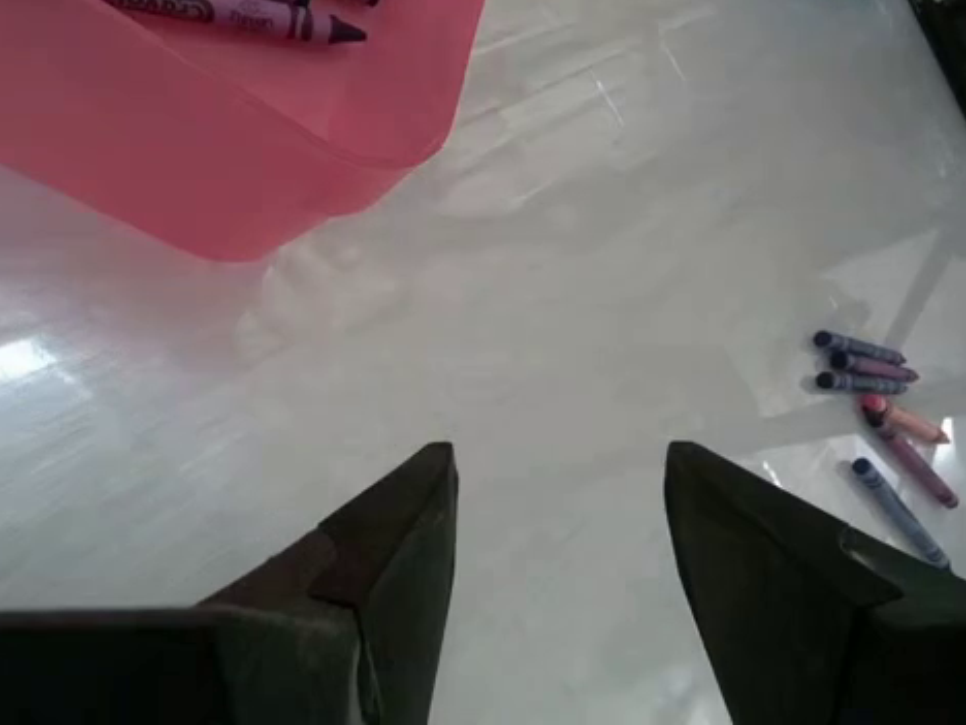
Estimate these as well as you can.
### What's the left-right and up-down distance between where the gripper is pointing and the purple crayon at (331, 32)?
Left by 2.3 inches and up by 3.1 inches.

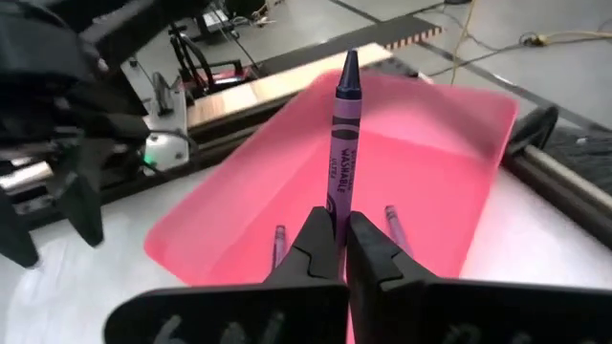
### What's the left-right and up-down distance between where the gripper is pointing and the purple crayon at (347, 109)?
Right by 0.0 inches and up by 1.6 inches.

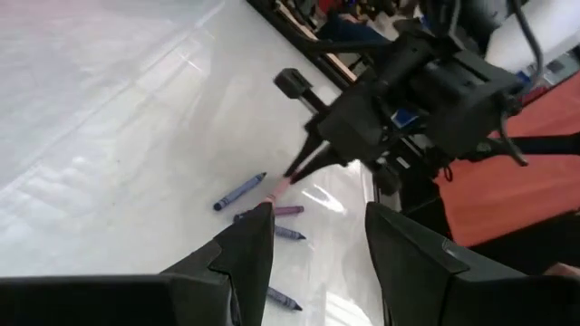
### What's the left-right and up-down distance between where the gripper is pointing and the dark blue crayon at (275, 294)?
Left by 1.1 inches and down by 6.4 inches.

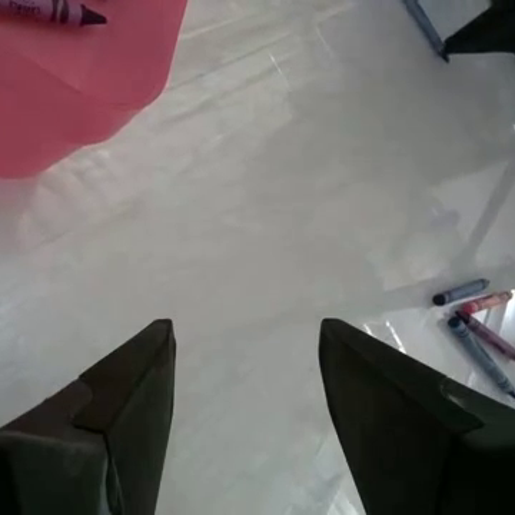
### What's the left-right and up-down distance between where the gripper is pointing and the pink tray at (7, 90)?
Left by 2.3 inches and up by 2.2 inches.

